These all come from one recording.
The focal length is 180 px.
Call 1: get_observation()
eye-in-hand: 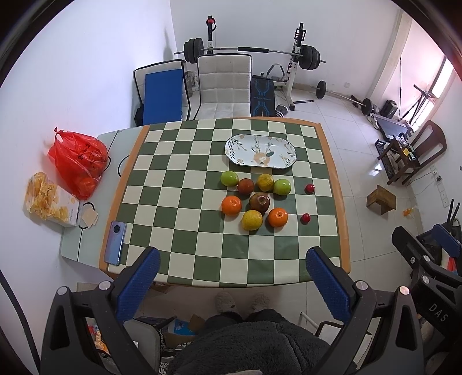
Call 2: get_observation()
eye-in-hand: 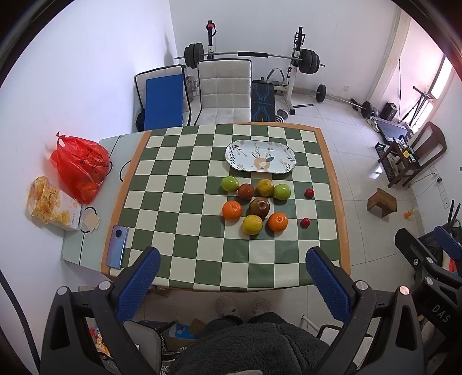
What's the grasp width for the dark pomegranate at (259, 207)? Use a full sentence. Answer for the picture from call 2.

In reality, the dark pomegranate at (259, 207) is 6.3 centimetres wide.

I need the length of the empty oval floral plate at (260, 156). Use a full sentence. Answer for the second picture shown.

The overall length of the empty oval floral plate at (260, 156) works out to 28.1 centimetres.

